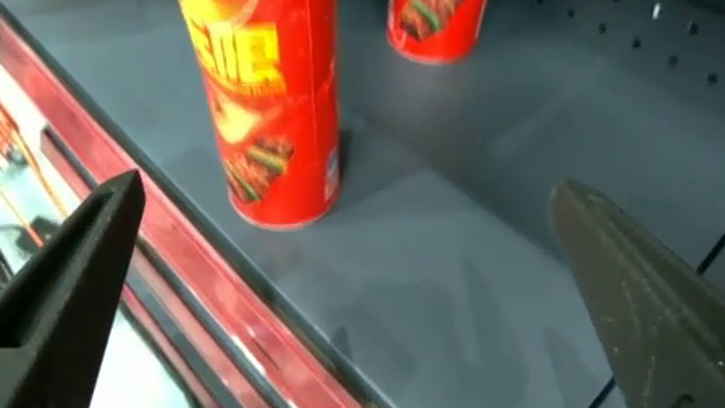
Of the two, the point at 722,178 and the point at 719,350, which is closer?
the point at 719,350

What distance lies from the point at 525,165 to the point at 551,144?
0.026 metres

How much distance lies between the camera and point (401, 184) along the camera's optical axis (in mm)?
329

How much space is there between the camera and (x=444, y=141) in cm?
35.1

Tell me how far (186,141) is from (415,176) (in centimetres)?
15.6

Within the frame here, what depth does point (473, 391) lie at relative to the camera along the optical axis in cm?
25.5

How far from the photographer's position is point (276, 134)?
0.249 meters

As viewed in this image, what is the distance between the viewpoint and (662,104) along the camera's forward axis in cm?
37.5

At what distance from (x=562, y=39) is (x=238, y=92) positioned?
0.933 ft

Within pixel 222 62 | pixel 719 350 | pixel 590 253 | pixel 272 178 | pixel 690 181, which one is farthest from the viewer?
pixel 690 181

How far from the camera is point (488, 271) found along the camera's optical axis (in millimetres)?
294

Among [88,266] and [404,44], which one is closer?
[88,266]

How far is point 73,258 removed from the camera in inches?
3.42

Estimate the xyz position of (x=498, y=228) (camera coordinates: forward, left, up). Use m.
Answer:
(0.311, -0.077, -0.014)

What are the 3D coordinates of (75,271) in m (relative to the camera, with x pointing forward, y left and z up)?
(0.082, 0.047, -0.011)

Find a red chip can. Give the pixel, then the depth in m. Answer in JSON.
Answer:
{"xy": [259, 62], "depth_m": 0.216}

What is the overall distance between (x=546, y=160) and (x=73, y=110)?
13.40 inches

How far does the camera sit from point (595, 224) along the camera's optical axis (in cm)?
10.6
